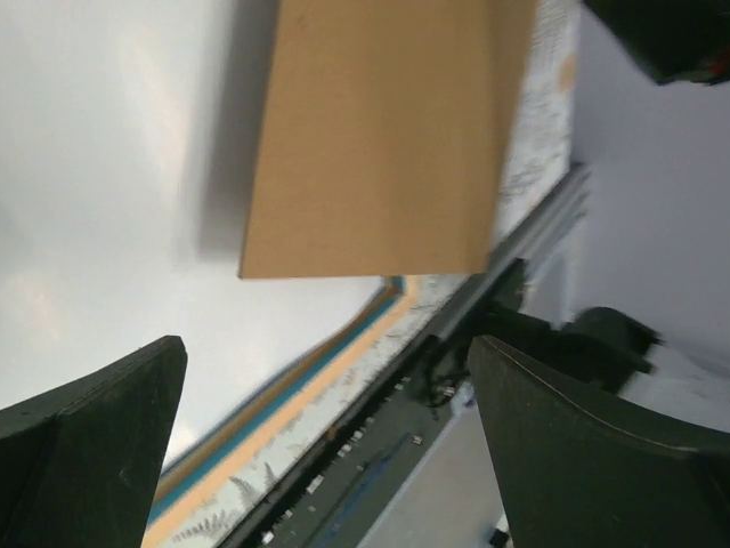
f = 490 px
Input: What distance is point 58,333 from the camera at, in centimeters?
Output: roughly 18.8 centimeters
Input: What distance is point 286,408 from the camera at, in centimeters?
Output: roughly 28.9 centimeters
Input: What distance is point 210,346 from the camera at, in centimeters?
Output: roughly 25.0 centimeters
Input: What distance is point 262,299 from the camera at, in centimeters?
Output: roughly 27.2 centimeters
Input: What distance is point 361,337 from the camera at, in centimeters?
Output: roughly 34.1 centimeters
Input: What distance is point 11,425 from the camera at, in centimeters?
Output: roughly 7.3 centimeters
